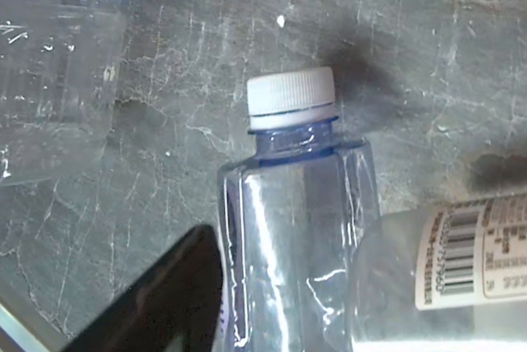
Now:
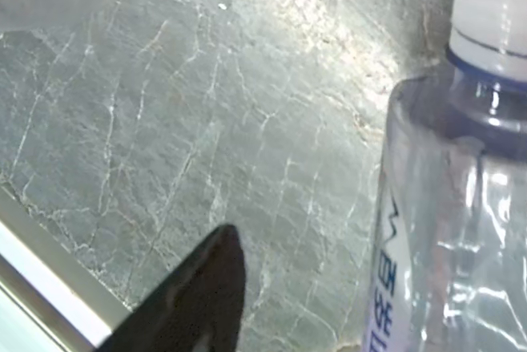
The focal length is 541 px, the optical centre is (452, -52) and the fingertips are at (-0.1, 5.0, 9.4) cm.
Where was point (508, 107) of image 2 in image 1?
[282, 145]
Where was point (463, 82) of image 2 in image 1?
[263, 142]
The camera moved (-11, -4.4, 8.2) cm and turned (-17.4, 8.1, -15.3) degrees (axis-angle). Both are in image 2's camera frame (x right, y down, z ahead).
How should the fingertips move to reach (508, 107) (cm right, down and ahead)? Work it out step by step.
Match in image 1: (282, 145)
Lens distortion: small
With the camera's turn undone = (282, 145) rotated by (17.4, -8.1, 15.3) degrees = (179, -81)
Shift in x = 179 - 508 = -329 px
Pixels from centre = 179 - 452 = -273 px
Depth = (focal length · move right - pixels from centre · move ahead) / shift = (541 · (-11) - (-273) · 8.2) / (-329) = (-5951 - (-2238.6)) / (-329) = -3712.4 / (-329) = 11.3 cm
Right of the camera ≈ 1.2 cm
Down from the camera ≈ 3.1 cm
From the fingertips = (right, down, depth) - fingertips = (1.2, 3.1, 11.3) - (-0.1, 5.0, 9.4) = (1.3, -1.9, 1.9) cm
Would the fingertips close on that exact spot? no
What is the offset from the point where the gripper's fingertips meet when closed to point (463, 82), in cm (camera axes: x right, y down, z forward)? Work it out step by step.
Match in image 1: (263, 142)
Lens distortion: small
With the camera's turn undone = (263, 142) rotated by (17.4, -8.1, 15.3) degrees = (159, -89)
Shift in x = 159 - 463 = -304 px
Pixels from centre = 159 - 452 = -293 px
Depth = (focal length · move right - pixels from centre · move ahead) / shift = (541 · (-11) - (-293) · 8.2) / (-304) = (-5951 - (-2402.6)) / (-304) = -3548.4 / (-304) = 11.7 cm
Right of the camera ≈ 0.2 cm
Down from the camera ≈ 2.7 cm
From the fingertips = (right, down, depth) - fingertips = (0.2, 2.7, 11.7) - (-0.1, 5.0, 9.4) = (0.3, -2.3, 2.3) cm
Would the fingertips close on that exact spot? no
